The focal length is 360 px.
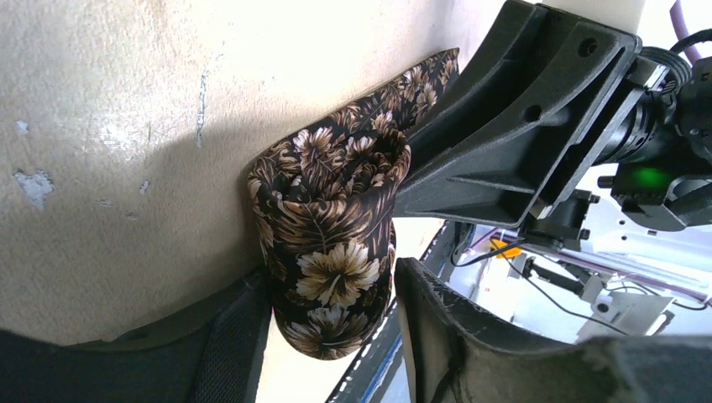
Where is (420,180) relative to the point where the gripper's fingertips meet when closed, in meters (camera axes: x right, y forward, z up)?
(0.035, 0.017, 0.036)

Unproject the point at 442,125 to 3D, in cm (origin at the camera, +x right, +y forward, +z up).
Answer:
(4.2, 18.6, 4.1)

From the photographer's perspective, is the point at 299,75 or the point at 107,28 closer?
the point at 107,28

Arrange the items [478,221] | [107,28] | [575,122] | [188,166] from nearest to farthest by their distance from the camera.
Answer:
1. [107,28]
2. [188,166]
3. [575,122]
4. [478,221]

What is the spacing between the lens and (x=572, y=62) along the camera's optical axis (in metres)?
0.155

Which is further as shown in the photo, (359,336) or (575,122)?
(575,122)

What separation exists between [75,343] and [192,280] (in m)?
0.034

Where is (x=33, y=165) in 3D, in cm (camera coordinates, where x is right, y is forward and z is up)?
(-6.7, 7.3, 0.8)

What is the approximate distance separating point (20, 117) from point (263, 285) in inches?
3.06

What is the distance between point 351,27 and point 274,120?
0.058m

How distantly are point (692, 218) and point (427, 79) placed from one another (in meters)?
0.209

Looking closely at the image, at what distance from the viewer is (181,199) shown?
0.106 metres

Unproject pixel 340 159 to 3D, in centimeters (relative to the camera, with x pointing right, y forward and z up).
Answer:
(-0.9, 15.9, 2.0)

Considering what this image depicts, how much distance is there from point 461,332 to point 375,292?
57 millimetres

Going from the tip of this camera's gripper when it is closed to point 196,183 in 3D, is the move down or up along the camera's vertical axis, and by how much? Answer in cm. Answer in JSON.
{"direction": "up", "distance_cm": 3.1}

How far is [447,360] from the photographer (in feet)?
0.266

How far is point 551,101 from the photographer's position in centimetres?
15.5

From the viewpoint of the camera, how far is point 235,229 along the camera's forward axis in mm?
129

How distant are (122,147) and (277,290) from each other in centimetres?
6.6

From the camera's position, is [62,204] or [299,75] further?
[299,75]

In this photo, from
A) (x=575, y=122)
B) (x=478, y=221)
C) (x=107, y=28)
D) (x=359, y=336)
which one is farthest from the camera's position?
(x=478, y=221)

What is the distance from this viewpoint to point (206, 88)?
0.335 ft

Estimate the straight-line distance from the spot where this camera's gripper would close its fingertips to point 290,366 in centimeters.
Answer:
8.5

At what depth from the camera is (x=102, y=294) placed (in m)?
0.093

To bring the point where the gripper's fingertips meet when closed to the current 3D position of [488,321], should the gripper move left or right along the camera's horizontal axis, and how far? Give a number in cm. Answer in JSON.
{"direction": "right", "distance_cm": 3.8}

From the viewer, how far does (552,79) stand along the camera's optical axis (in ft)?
0.517

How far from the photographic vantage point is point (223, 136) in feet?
0.368
